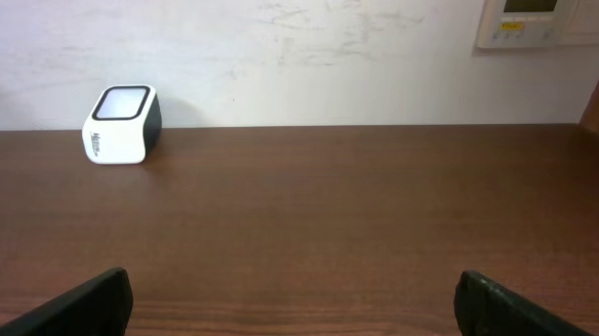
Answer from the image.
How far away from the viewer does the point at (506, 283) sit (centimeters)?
Around 31.3 centimeters.

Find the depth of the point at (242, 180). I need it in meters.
About 0.464 meters from the camera.

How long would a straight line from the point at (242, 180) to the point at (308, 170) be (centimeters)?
roughly 9.7 centimeters

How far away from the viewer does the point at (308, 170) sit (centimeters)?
49.1 centimeters or so.

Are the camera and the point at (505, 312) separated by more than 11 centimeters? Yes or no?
no

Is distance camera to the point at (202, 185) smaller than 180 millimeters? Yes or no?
no

